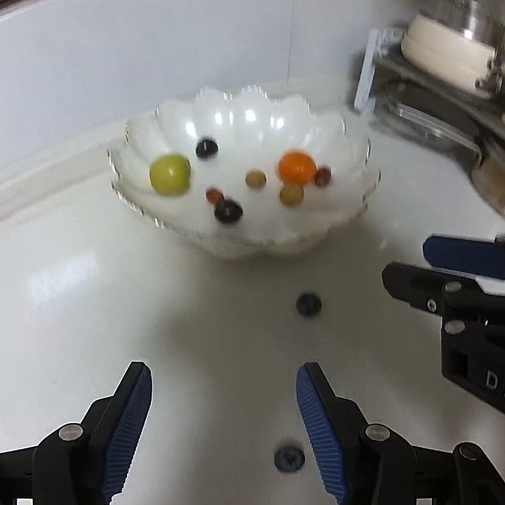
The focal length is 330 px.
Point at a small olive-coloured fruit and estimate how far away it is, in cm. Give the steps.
Position in the image: (172, 170)
Edge pixels: (149, 174), (191, 174)
Span in the image = 191 − 149 = 42 px
Physical span ≈ 4.5 cm
Distance from the camera = focal length × physical span ÷ span in the image = 330 × 4.5 ÷ 42 = 35.4 cm
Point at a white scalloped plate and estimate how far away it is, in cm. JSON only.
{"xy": [253, 129], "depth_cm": 41.1}
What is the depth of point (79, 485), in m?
0.061
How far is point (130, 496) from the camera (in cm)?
20.8
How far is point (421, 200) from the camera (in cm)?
38.0
